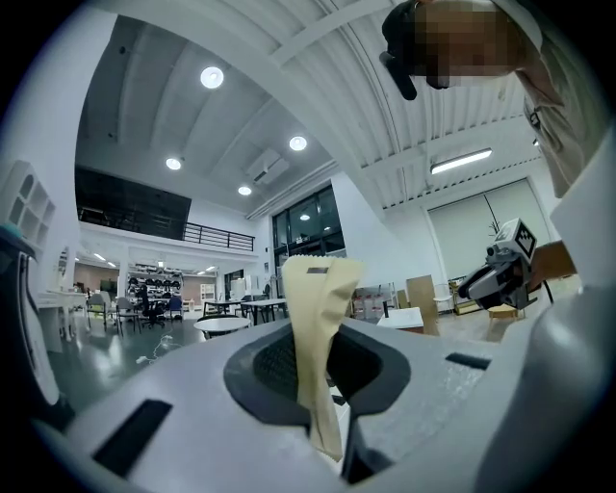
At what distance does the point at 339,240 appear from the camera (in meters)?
4.924

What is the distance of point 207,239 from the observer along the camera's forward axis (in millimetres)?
5603

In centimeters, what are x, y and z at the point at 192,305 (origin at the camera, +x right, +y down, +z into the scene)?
(-754.8, 400.5, 757.4)

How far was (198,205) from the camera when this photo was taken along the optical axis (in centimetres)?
536.3

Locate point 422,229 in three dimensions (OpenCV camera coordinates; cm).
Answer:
(287.8, -37.6, 314.3)

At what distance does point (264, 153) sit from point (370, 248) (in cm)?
461.2

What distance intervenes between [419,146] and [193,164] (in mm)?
7443

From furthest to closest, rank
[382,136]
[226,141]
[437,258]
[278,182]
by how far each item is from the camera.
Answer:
1. [278,182]
2. [226,141]
3. [437,258]
4. [382,136]

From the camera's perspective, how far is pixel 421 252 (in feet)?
10.180

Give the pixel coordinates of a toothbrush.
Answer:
(316, 298)

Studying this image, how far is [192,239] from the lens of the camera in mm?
5121

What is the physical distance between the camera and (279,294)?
6016 millimetres

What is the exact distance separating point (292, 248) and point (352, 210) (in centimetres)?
297.9

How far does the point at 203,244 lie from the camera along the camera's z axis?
501.4 cm

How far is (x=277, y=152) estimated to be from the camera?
16.017 feet

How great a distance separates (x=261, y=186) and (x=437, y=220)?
6.874 metres

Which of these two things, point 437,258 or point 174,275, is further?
point 174,275

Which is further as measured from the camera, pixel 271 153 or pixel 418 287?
pixel 271 153
